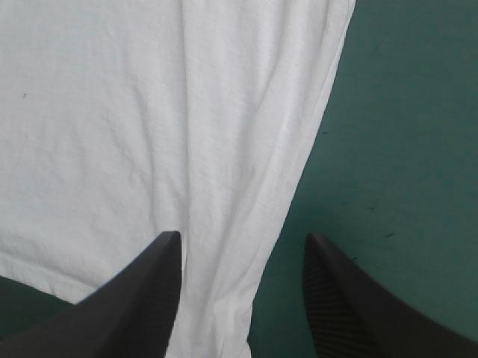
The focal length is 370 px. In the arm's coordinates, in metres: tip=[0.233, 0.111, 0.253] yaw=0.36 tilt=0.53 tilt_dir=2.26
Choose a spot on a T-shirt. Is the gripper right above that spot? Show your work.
T-shirt: pixel (150, 118)
Where the gripper would land: (279, 232)
Error right in the picture ≈ -0.111 m
Error up in the picture ≈ 0.093 m
Picture right, in the arm's axes = (cos(yaw), sin(yaw)) = (cos(0.36), sin(0.36)) = (0.936, 0.352)
Picture up, in the arm's axes = (-sin(yaw), cos(yaw)) = (-0.352, 0.936)
Move = error right · picture right + error up · picture up = -0.111 · (0.936, 0.352) + 0.093 · (-0.352, 0.936) = (-0.137, 0.048) m
Target = tip + move = (0.233, 0.111) + (-0.137, 0.048) = (0.096, 0.159) m
Length of the move = √((-0.137)² + 0.048²) = 0.145 m
Lined up (within 0.02 m)? 0.145 ≥ 0.02, so no
